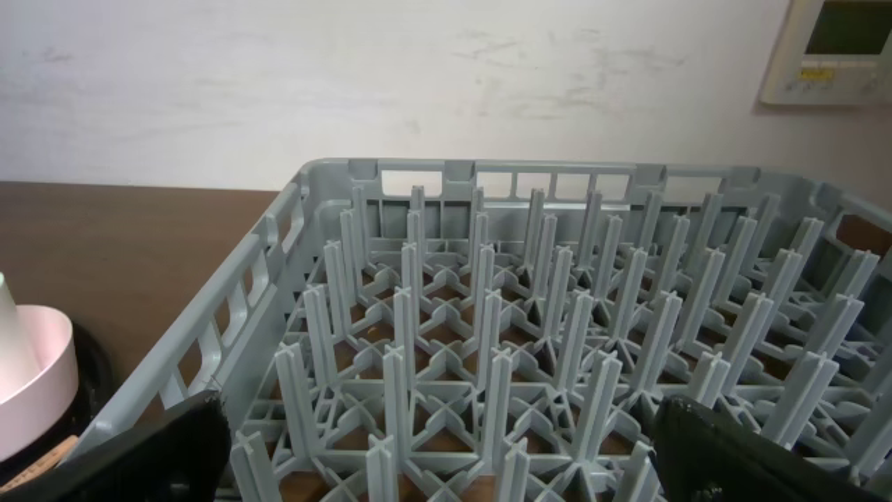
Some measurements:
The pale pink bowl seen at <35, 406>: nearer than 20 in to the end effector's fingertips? Yep
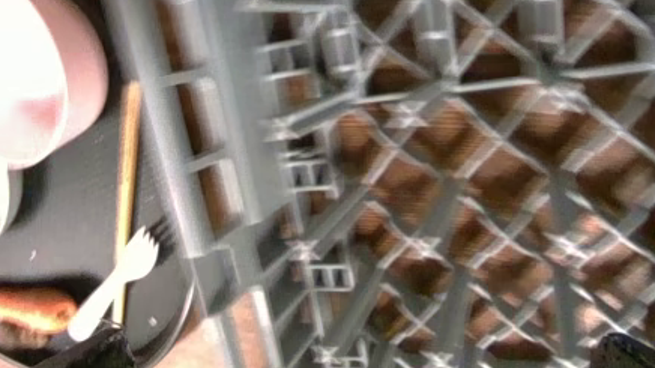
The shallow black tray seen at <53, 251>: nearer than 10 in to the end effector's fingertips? Nope
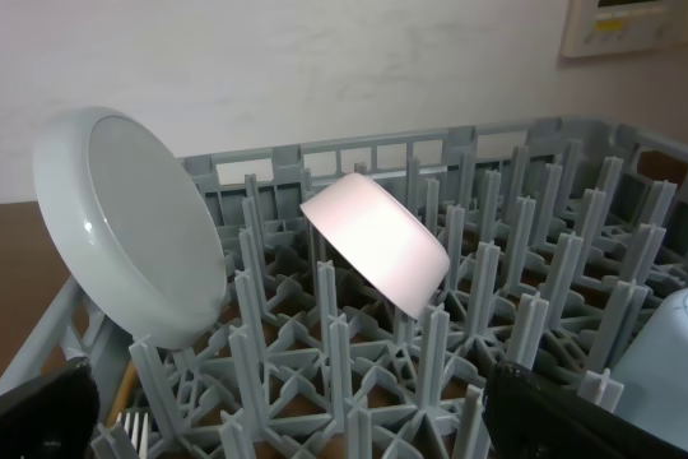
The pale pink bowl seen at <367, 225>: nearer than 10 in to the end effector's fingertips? Yep
